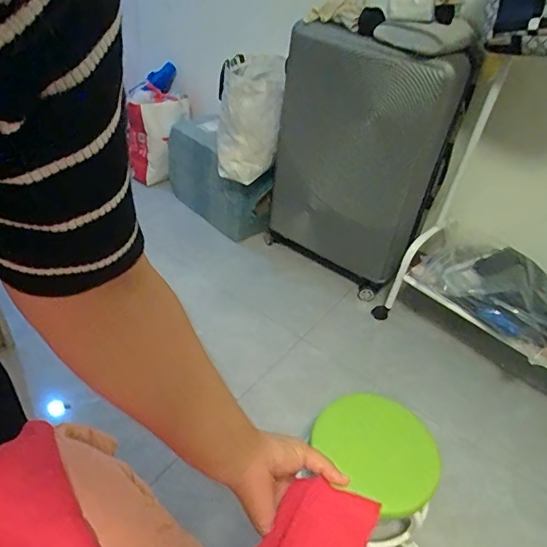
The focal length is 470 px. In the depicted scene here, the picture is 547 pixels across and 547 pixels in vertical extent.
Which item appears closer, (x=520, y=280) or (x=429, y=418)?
(x=429, y=418)

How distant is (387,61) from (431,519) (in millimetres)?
1155

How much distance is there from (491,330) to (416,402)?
273mm

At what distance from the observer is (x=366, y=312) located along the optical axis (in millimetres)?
1566

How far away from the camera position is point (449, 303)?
128.0cm

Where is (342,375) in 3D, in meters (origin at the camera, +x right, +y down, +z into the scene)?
(0.200, 0.296, 1.364)

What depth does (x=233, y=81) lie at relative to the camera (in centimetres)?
142.1

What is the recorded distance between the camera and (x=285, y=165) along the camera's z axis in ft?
5.327

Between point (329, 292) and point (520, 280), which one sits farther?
point (329, 292)

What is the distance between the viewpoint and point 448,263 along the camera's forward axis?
1332 millimetres

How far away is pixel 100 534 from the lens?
456mm

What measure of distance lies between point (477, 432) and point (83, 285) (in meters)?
1.142

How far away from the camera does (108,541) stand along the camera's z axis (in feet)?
1.489

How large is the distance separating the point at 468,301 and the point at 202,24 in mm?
1291

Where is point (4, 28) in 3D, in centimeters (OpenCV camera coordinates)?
(-10.7, -9.8, 18.8)

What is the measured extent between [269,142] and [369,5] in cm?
47.4

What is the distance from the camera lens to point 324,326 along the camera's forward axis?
5.058 feet

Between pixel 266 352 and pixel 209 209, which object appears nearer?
pixel 266 352

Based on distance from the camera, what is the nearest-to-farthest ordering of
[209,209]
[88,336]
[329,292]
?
[88,336] < [329,292] < [209,209]

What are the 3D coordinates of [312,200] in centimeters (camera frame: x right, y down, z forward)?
(13.5, -25.1, 161.7)

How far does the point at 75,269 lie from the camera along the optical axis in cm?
30.4

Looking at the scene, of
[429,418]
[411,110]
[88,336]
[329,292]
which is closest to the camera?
[88,336]

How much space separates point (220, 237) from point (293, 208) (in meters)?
0.321
